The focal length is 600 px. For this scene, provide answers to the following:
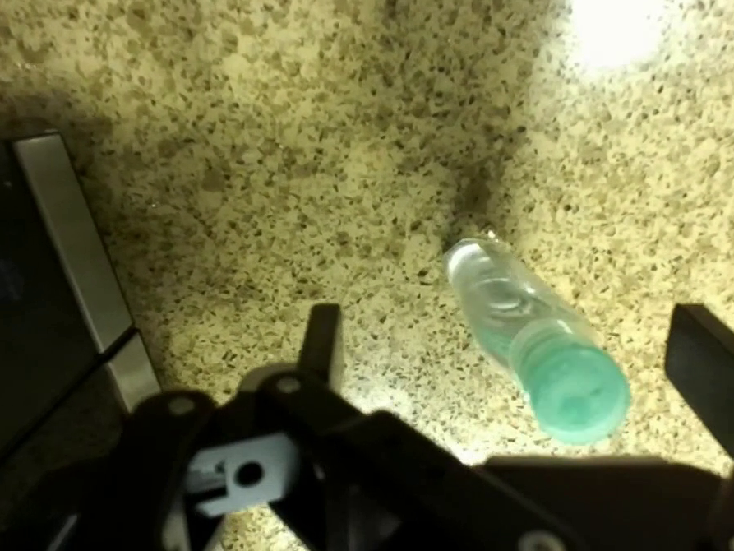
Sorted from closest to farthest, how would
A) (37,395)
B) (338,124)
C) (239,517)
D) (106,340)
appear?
(37,395)
(106,340)
(338,124)
(239,517)

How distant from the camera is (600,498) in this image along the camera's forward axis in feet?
0.29

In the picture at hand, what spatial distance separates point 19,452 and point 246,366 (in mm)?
108

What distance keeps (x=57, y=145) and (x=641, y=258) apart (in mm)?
223

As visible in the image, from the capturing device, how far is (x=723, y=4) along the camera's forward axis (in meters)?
0.21

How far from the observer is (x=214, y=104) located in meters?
0.23

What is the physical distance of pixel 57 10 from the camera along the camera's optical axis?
219 mm

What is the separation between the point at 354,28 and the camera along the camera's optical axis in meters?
0.22

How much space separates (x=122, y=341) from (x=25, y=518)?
2.63 inches

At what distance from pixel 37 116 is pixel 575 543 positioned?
0.23 metres

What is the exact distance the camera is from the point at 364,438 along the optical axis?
9.3 centimetres

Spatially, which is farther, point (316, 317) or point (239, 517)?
point (239, 517)

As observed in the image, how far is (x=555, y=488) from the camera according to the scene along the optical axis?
0.296ft

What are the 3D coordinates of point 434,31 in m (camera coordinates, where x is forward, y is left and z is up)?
(0.219, -0.025, 0.089)

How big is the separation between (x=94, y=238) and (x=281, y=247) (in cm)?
6.8

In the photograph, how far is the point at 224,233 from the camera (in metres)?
0.24

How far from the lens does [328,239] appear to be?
0.799 feet

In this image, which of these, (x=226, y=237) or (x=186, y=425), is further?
(x=226, y=237)

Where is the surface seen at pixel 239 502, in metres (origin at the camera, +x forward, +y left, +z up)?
(0.117, 0.024, -0.043)

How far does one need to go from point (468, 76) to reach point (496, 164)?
3.5cm

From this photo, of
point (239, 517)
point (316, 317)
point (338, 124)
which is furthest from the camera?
point (239, 517)

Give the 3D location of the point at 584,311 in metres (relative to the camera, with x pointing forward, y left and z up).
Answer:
(0.252, -0.093, -0.015)

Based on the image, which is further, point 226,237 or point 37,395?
point 226,237
